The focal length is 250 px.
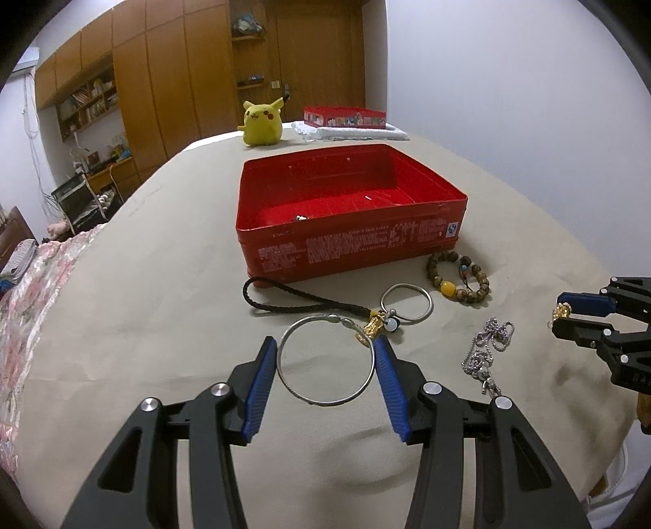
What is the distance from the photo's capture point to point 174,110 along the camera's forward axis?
4.858ft

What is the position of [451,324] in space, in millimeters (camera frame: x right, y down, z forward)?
(111, 42, 197)

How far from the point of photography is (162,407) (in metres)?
0.061

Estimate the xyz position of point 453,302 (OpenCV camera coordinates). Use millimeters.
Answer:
(122, 24, 215)

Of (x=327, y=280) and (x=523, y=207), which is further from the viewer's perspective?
(x=523, y=207)

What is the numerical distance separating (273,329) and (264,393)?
12.1cm

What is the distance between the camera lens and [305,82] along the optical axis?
206.3 cm

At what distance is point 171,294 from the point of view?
24.0 centimetres

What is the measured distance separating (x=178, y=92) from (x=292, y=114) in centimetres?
128.2

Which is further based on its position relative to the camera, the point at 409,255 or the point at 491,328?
the point at 409,255

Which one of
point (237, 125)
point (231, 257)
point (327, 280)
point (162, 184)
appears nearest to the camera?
point (327, 280)

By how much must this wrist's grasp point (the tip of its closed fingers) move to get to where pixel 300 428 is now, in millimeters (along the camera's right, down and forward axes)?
(-17, 66, 14)

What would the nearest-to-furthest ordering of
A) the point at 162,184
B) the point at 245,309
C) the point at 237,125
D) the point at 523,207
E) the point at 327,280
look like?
the point at 245,309 < the point at 327,280 < the point at 523,207 < the point at 162,184 < the point at 237,125

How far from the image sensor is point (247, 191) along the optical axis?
0.322 meters

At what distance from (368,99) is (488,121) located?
5.916ft

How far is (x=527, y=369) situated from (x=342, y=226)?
0.215 m

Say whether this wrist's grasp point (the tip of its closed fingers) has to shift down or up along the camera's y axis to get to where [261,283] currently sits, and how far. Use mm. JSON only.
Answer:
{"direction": "up", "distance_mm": 29}

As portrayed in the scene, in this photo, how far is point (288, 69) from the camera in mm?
1917

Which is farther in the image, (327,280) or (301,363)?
(327,280)

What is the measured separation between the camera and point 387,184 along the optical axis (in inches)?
16.06

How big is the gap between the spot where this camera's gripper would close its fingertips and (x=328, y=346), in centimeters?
6.4

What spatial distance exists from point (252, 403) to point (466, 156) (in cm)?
157.6

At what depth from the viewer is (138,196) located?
501 mm

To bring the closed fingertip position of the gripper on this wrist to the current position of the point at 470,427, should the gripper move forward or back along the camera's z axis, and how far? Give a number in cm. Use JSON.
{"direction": "back", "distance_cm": 7.0}

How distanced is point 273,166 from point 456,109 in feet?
4.552

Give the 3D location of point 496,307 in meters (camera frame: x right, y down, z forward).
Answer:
(0.171, 0.030, 0.206)

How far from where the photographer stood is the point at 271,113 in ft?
2.040
